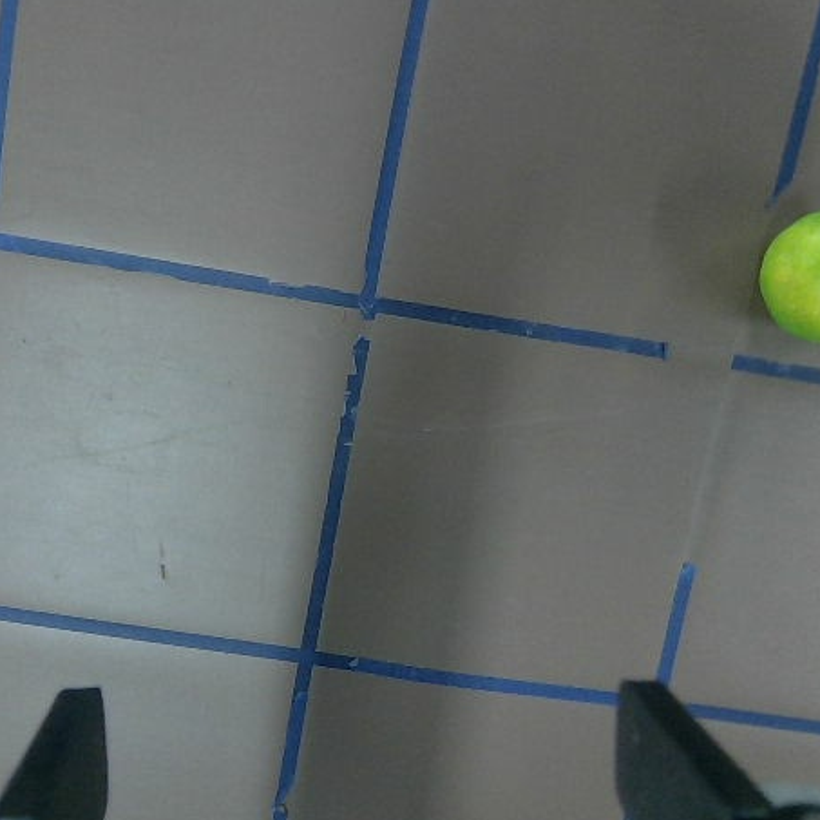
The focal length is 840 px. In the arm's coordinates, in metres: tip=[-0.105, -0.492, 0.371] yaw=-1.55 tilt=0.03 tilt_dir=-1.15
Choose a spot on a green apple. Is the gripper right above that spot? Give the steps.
Green apple: pixel (815, 263)
Where the gripper would land: (297, 432)
Error right in the image ≈ 0.291 m
Error up in the image ≈ 0.096 m
Image right, in the arm's axes = (cos(yaw), sin(yaw)) = (cos(-1.55), sin(-1.55)) = (0.021, -1.000)
Image up, in the arm's axes = (-sin(yaw), cos(yaw)) = (1.000, 0.021)
Move = error right × image right + error up × image up = 0.291 × (0.021, -1.000) + 0.096 × (1.000, 0.021) = (0.102, -0.289) m
Target = tip + move = (-0.105, -0.492) + (0.102, -0.289) = (-0.003, -0.781) m
Length of the move = √(0.102² + (-0.289)²) = 0.306 m
Lined up (within 0.02 m)? 0.306 ≥ 0.02, so no
